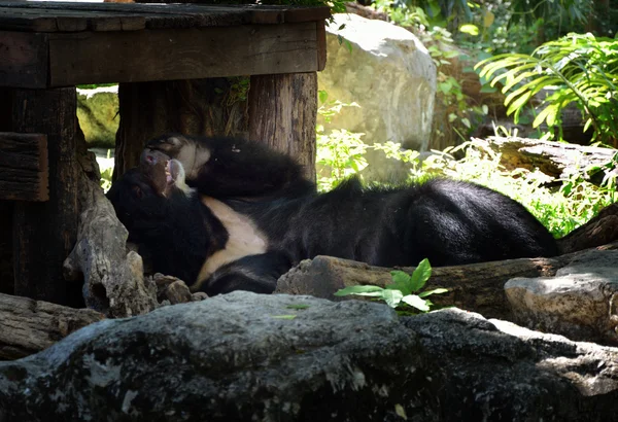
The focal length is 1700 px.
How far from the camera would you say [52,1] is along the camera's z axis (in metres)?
9.52

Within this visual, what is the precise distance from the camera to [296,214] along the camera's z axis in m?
8.53

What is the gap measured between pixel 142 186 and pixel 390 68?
29.4 ft

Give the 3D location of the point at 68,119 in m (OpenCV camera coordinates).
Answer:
(-0.97, -0.37, 6.85)

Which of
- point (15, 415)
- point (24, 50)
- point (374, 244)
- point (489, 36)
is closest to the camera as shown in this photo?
point (15, 415)

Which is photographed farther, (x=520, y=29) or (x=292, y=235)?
(x=520, y=29)

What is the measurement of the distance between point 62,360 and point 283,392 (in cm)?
55

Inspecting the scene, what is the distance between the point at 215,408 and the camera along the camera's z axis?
144 inches

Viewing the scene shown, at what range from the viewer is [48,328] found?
18.7 ft

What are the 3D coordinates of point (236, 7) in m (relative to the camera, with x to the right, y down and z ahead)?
(-0.38, -1.07, 8.90)

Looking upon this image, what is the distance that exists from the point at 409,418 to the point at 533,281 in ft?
5.86

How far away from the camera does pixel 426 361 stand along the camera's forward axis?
416 cm

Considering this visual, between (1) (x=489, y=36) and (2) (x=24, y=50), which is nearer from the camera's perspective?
(2) (x=24, y=50)

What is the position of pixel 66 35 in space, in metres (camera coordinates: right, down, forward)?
(-0.95, -0.69, 6.62)

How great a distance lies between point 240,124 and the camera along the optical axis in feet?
36.0

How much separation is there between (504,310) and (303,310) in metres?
2.05

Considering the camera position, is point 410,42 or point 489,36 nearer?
point 410,42

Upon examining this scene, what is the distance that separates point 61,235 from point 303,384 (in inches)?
137

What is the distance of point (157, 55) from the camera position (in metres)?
7.61

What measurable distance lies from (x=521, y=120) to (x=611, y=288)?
15434 mm

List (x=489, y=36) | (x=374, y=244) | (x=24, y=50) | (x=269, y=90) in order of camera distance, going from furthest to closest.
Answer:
(x=489, y=36)
(x=269, y=90)
(x=374, y=244)
(x=24, y=50)

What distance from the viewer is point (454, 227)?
24.9 feet

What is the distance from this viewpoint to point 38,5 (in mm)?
8477
